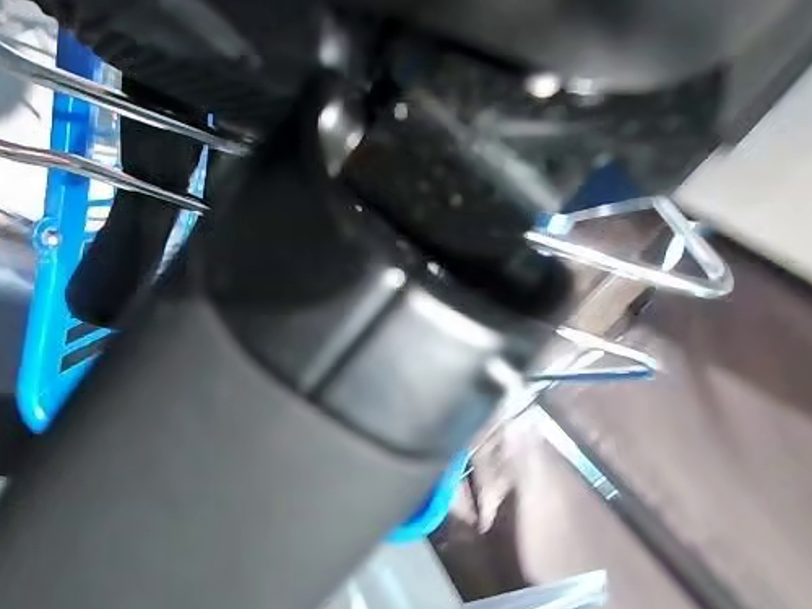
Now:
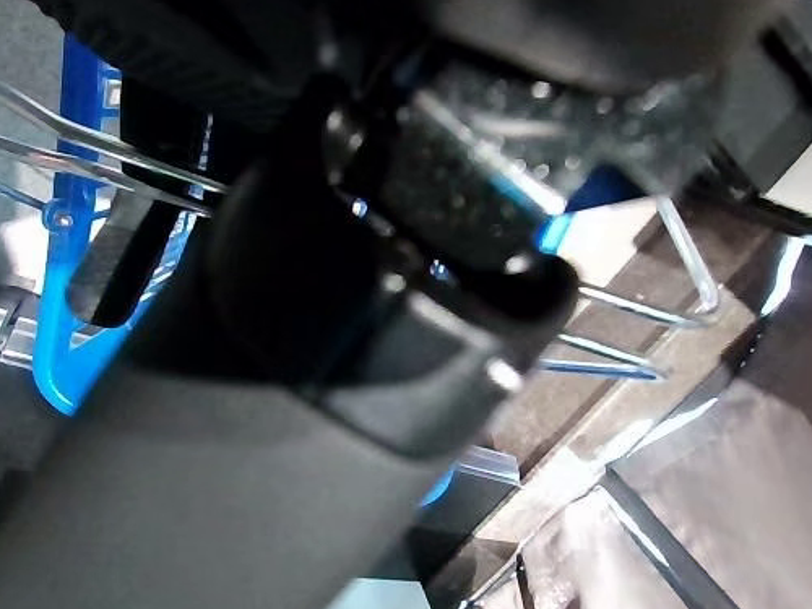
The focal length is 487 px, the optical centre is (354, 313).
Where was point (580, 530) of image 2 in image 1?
[516, 440]
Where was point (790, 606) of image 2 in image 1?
[662, 483]
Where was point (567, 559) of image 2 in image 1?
[506, 462]
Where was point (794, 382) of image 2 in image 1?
[676, 329]
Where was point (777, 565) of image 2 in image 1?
[655, 457]
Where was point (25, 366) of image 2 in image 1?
hidden
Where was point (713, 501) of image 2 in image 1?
[615, 414]
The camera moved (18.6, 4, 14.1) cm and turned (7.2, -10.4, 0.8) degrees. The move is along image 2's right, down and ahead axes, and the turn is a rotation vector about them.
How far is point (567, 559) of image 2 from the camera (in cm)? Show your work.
Same point in image 1: (506, 462)
Lens distortion: small
With the camera's turn undone = (506, 462) rotated by (-7.2, 10.4, -0.8) degrees = (624, 545)
Disparity in x = 624 - 567 = 57 px
Pixels from centre = 624 - 354 = 270 px
Depth = (focal length · move right - pixels from centre · move ahead) / disparity = (487 · 18.6 - 270 · 14.1) / 57 = (9058.2 - 3807) / 57 = 5251.2 / 57 = 92.1 cm
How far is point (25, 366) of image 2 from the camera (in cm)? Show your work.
Same point in image 1: hidden, so can't triangulate
Estimated depth ≈ 47.7 cm
